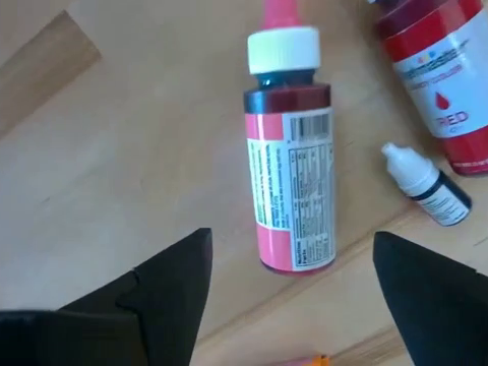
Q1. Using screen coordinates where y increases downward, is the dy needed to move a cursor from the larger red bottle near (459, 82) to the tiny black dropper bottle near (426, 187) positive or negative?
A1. positive

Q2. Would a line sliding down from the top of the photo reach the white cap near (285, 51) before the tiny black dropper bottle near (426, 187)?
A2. yes

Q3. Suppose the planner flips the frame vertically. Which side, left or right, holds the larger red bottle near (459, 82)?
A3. right

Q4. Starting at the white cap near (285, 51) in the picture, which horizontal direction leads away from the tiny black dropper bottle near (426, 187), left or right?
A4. left

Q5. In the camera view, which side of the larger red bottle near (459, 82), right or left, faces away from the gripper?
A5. right

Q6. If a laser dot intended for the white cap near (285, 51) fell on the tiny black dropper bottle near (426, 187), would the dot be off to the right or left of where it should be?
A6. right

